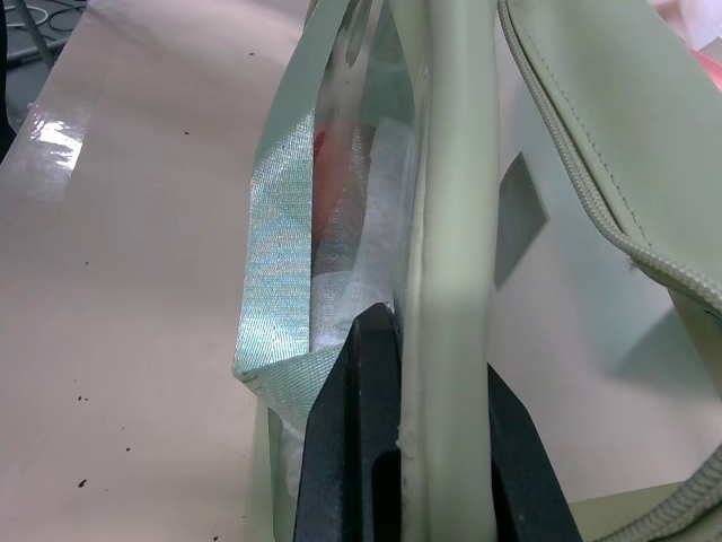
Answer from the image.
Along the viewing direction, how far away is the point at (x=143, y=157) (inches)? approximately 9.5 in
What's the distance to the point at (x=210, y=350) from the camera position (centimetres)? approximately 19.6 cm
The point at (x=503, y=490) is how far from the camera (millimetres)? approximately 59 mm
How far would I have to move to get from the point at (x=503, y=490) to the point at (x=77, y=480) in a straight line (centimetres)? approximately 16.2 cm
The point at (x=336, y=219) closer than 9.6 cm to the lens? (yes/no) no
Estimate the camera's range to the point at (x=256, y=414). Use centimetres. approximately 18.8 cm
